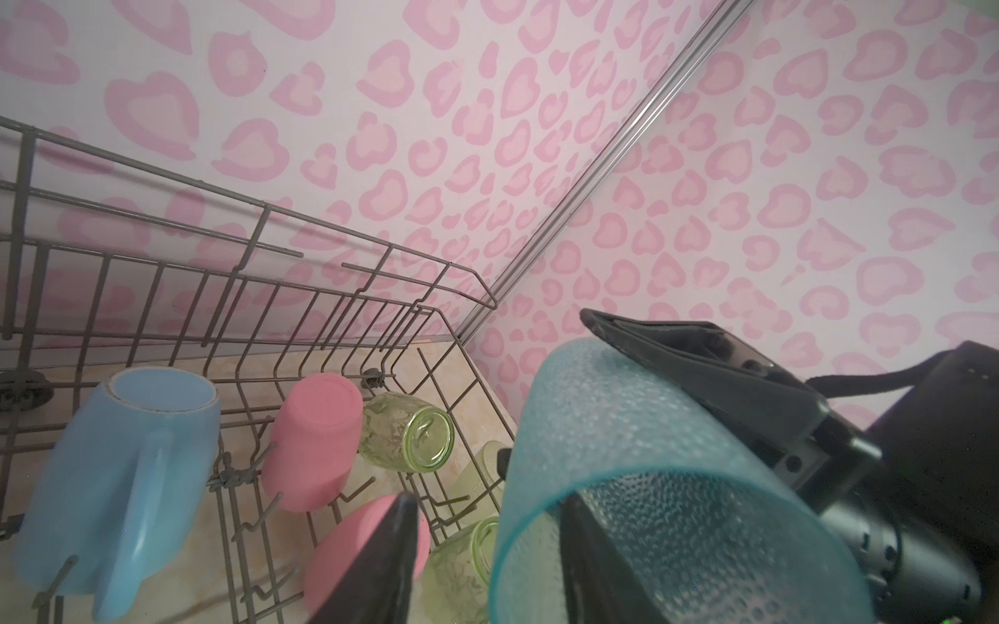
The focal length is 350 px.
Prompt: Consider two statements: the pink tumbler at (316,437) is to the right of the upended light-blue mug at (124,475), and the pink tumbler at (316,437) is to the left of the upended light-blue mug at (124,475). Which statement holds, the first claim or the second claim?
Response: The first claim.

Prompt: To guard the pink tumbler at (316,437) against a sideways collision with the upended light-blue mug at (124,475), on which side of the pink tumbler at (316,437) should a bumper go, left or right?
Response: Left.

